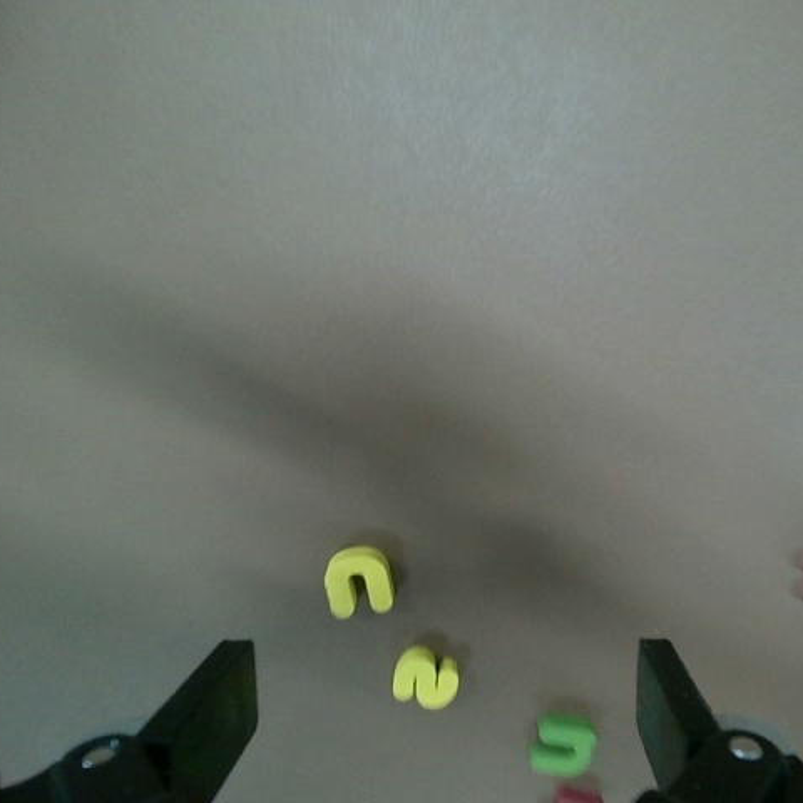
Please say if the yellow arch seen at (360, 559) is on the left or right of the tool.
left

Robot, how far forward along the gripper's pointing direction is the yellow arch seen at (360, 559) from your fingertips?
2.9 inches

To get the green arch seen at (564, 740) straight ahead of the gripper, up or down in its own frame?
down

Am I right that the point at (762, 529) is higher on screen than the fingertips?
yep

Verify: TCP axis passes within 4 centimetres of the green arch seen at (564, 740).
nope

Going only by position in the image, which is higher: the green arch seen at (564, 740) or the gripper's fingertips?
the gripper's fingertips

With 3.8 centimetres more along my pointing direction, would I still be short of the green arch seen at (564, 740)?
yep

